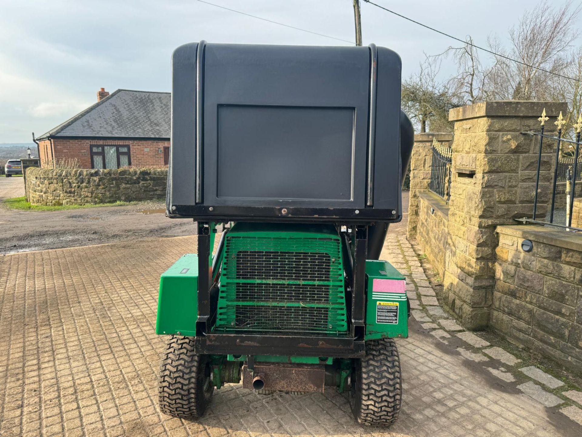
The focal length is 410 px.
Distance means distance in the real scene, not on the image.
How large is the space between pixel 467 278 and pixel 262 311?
3.06 m

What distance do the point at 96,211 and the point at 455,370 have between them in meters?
14.4

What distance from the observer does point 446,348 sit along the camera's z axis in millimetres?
4512

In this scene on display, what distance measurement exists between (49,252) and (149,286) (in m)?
3.80

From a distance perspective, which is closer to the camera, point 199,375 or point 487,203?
point 199,375

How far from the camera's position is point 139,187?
17.9 metres

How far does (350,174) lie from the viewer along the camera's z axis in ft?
8.83

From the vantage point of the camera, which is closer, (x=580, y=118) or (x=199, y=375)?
(x=199, y=375)

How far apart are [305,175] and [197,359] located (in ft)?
5.08

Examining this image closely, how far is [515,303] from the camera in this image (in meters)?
4.50

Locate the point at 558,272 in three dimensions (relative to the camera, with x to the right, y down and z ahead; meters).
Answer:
(2.58, 0.52, 3.99)

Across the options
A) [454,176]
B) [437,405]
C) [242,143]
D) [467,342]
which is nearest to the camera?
[242,143]

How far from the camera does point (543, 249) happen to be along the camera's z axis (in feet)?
13.6

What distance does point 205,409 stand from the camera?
3.30 metres

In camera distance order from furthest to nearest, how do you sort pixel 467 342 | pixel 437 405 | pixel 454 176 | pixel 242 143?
pixel 454 176 > pixel 467 342 > pixel 437 405 > pixel 242 143

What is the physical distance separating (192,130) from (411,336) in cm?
354

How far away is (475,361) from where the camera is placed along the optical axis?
13.9ft

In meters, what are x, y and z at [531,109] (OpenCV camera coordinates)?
(2.62, -1.18, 4.51)

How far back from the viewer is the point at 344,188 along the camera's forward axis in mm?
2697

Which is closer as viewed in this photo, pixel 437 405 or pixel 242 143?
pixel 242 143

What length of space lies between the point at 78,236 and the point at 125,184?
7105mm

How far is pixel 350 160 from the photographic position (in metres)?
2.69

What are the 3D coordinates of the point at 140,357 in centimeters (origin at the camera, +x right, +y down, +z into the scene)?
(-156, 143, 429)
